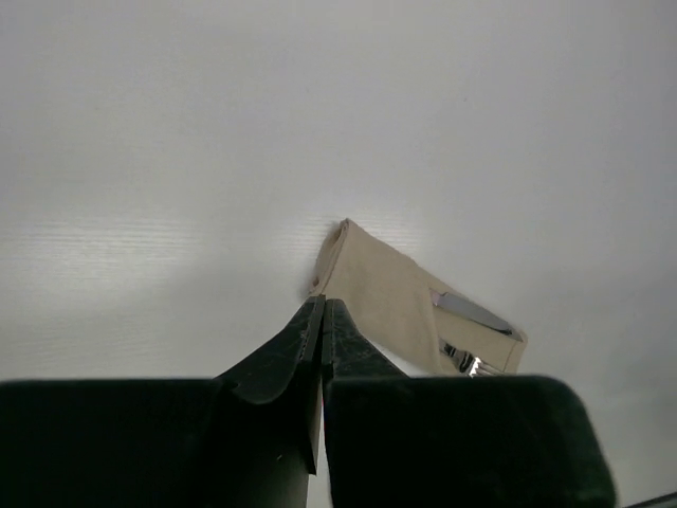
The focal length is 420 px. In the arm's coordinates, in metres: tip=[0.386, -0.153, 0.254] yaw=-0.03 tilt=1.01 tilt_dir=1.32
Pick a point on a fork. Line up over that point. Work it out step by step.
Fork: pixel (469, 364)
Going straight down, the gripper lands at: (247, 298)
Gap right in the image ≈ 0.223 m
Gap up in the image ≈ -0.069 m
Image right, in the arm's axes = (cos(yaw), sin(yaw)) = (cos(-0.03), sin(-0.03)) = (1.000, -0.030)
Image up, in the arm's axes = (-sin(yaw), cos(yaw)) = (0.030, 1.000)
Move = gap right × image right + gap up × image up = 0.223 × (1.000, -0.030) + (-0.069) × (0.030, 1.000) = (0.221, -0.076) m
New position = tip + move = (0.386, -0.153) + (0.221, -0.076) = (0.607, -0.229) m
Distance to move = √(0.221² + (-0.076)²) = 0.234 m
Lined up before the move (within 0.02 m)? 0.234 ≥ 0.02, so no
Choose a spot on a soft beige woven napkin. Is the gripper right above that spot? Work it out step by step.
Soft beige woven napkin: pixel (384, 288)
Going straight down, the gripper lands at: (247, 298)
Gap right in the image ≈ 0.121 m
Gap up in the image ≈ 0.009 m
Image right, in the arm's axes = (cos(yaw), sin(yaw)) = (cos(-0.03), sin(-0.03)) = (1.000, -0.030)
Image up, in the arm's axes = (-sin(yaw), cos(yaw)) = (0.030, 1.000)
Move = gap right × image right + gap up × image up = 0.121 × (1.000, -0.030) + 0.009 × (0.030, 1.000) = (0.121, 0.005) m
New position = tip + move = (0.386, -0.153) + (0.121, 0.005) = (0.507, -0.148) m
Distance to move = √(0.121² + 0.005²) = 0.121 m
Lined up (within 0.02 m)? 0.121 ≥ 0.02, so no
